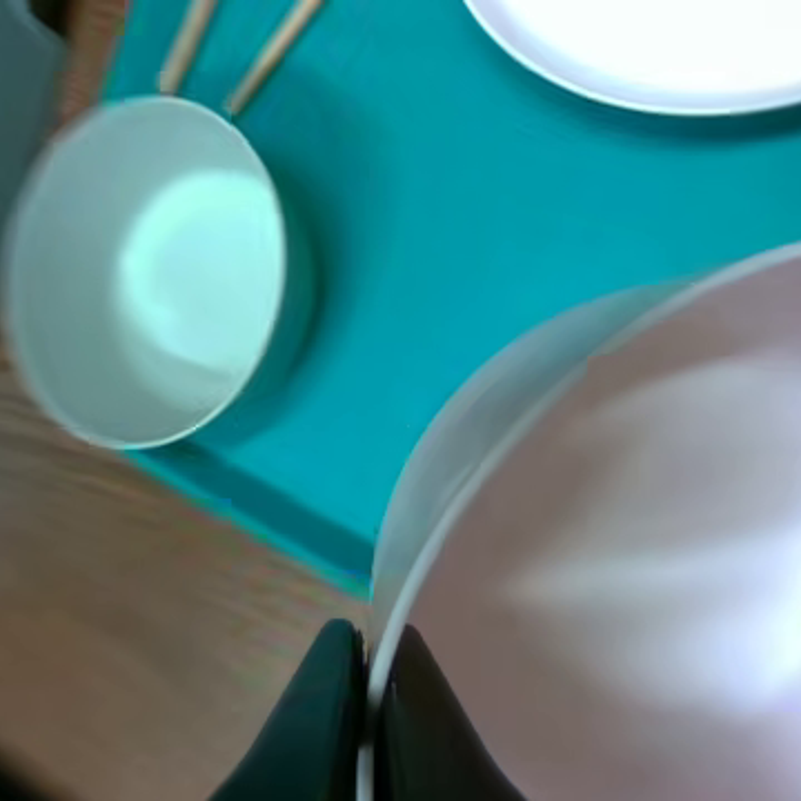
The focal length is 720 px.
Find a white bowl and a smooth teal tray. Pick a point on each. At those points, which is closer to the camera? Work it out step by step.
White bowl: pixel (154, 288), depth: about 29.6 cm
Smooth teal tray: pixel (499, 199), depth: about 24.7 cm
Compare the depths: 24.7 < 29.6
Closer to the camera: smooth teal tray
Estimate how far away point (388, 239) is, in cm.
26.2
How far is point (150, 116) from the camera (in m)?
0.255
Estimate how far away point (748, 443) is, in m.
0.129
